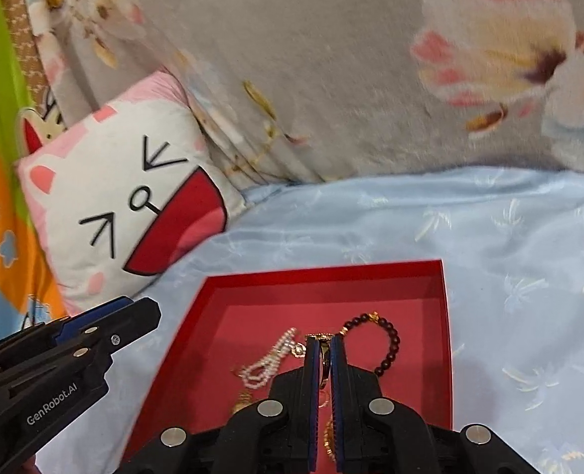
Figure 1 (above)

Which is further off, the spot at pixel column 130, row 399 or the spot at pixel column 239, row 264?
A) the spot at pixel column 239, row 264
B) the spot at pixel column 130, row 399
A)
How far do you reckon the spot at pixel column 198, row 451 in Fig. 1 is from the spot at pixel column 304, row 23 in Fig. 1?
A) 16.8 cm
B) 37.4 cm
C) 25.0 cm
B)
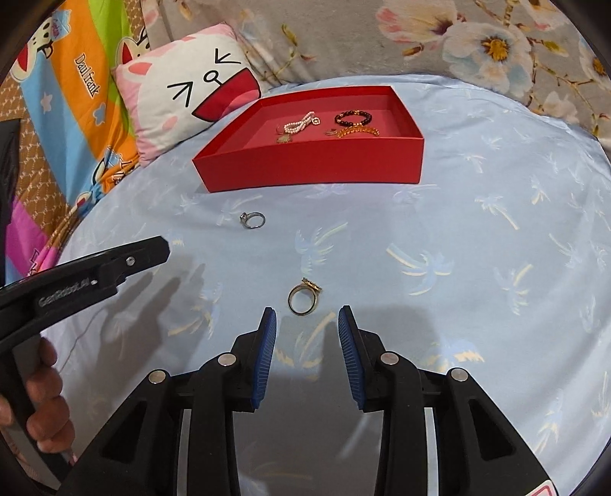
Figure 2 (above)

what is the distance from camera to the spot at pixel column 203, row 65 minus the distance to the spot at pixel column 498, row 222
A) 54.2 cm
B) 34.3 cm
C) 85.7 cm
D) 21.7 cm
D)
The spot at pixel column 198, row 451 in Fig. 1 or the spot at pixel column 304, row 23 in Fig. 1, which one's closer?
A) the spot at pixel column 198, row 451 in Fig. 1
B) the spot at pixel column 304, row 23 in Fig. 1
A)
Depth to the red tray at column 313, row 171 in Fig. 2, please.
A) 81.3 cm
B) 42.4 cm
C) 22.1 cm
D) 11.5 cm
C)
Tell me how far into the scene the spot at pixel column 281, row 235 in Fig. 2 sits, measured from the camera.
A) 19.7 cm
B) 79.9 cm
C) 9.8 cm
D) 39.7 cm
A)
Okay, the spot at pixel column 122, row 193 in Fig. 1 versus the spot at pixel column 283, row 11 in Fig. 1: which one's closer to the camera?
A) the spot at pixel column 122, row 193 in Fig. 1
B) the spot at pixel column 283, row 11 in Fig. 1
B)
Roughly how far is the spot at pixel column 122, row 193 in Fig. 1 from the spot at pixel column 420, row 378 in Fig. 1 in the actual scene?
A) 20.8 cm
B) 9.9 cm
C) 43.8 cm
C)
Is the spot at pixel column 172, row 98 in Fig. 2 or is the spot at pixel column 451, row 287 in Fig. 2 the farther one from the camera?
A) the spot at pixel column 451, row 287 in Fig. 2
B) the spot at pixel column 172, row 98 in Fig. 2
B)
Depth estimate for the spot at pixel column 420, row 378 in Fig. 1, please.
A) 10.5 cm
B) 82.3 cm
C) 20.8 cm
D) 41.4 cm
C)
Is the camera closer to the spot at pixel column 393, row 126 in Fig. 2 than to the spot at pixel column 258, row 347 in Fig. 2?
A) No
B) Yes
A)
